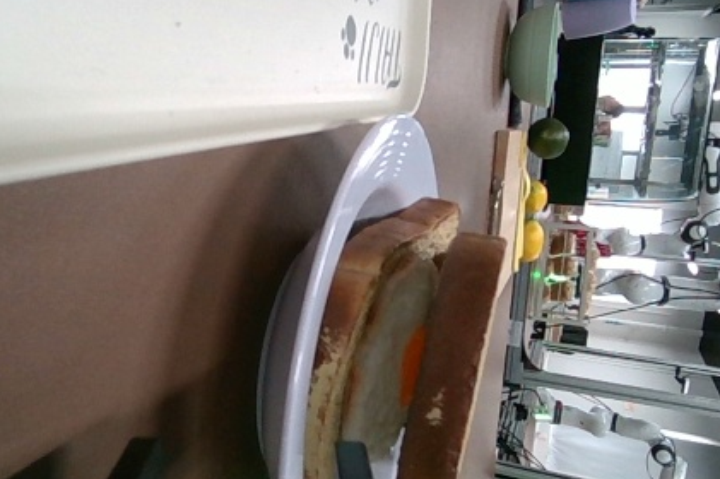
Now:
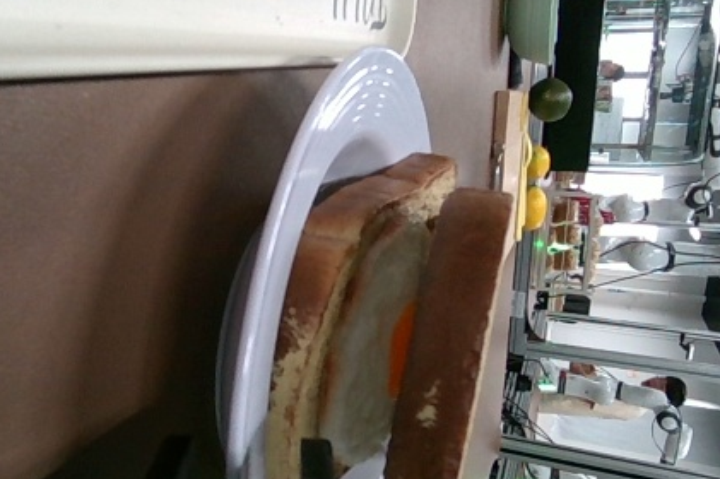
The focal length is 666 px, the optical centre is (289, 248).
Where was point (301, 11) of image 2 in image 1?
[333, 79]
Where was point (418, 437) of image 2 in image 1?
[426, 433]
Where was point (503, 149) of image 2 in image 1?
[502, 185]
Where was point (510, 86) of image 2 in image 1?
[510, 125]
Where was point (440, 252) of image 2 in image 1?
[446, 286]
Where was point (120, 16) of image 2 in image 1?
[208, 100]
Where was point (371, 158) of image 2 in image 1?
[389, 202]
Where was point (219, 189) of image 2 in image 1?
[267, 229]
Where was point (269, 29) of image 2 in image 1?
[309, 98]
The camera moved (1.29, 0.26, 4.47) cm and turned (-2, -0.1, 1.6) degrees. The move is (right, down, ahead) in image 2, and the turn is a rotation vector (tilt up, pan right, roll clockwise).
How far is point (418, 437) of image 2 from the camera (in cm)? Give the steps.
Same point in image 1: (426, 433)
Lens distortion: small
Without the rotation = (426, 433) rotated by (2, 0.1, -1.6) degrees = (431, 404)
Parallax in y = 404 - 437 = -33 px
Pixels from centre = 404 - 248 = 156 px
Depth = (focal length * move down - pixels from centre * move ahead) / parallax = (666 * 0.26 - 156 * 4.47) / (-33) = (173.16 - 697.32) / (-33) = -524.16 / (-33) = 15.9 cm
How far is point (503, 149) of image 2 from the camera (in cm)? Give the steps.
Same point in image 1: (502, 185)
Lens distortion: small
Without the rotation = (502, 185) rotated by (2, 0.1, -1.6) degrees = (502, 155)
Parallax in y = 155 - 149 = 6 px, too small to triangulate
Depth ~ 82.1 cm
